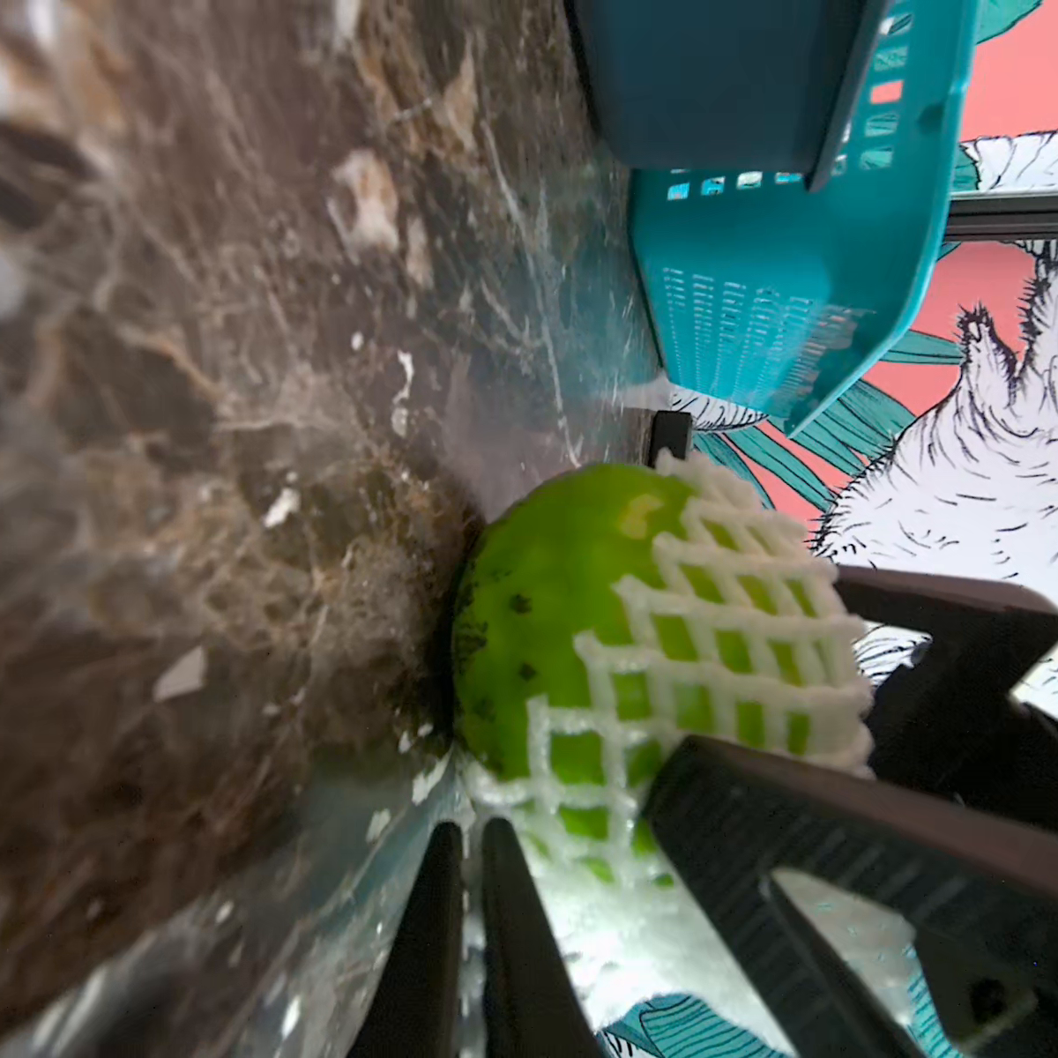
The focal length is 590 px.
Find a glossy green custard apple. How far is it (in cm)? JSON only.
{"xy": [651, 619], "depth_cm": 9.1}
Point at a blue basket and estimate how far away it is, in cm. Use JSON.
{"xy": [786, 277], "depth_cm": 23.7}
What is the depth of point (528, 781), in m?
0.095
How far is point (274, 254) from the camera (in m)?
0.064
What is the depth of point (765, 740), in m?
0.089
